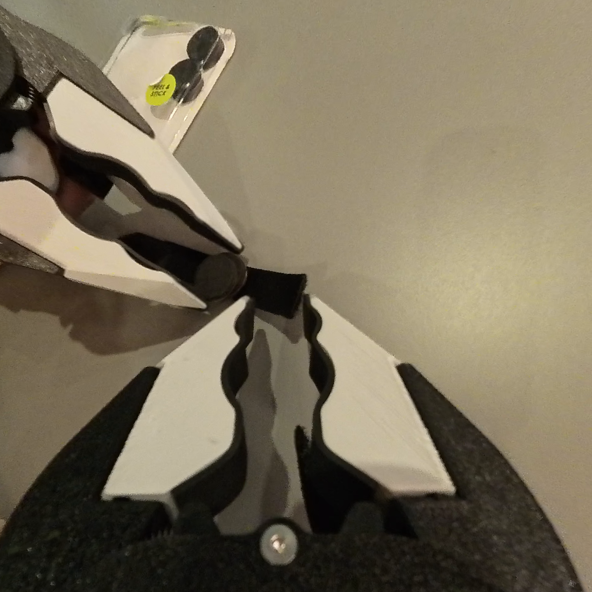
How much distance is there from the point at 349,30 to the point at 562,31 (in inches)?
4.30

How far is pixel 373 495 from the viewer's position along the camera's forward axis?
0.060 m

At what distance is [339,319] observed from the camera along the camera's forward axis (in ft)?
0.379

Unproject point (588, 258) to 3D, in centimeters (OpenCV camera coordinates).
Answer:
(11.8, -1.4, 14.3)

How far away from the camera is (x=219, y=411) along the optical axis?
7.6 centimetres

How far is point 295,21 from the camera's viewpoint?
0.788 feet

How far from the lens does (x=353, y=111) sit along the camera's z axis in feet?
0.667

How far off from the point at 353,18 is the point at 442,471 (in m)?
0.257

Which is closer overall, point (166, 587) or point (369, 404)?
point (166, 587)

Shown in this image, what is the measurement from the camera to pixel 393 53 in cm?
20.6

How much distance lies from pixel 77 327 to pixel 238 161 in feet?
0.515

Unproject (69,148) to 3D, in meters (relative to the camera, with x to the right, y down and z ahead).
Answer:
(-0.098, -0.062, 0.147)

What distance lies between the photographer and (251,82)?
237 mm

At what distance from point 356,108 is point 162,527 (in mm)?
216

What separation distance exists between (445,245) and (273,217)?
0.094 meters

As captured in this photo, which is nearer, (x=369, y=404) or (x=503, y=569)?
(x=503, y=569)

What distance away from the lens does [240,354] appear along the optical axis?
104mm

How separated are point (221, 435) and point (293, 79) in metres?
0.227

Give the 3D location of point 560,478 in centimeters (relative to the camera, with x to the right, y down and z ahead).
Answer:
(9.8, 6.9, 12.1)

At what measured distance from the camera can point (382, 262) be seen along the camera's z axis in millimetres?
170
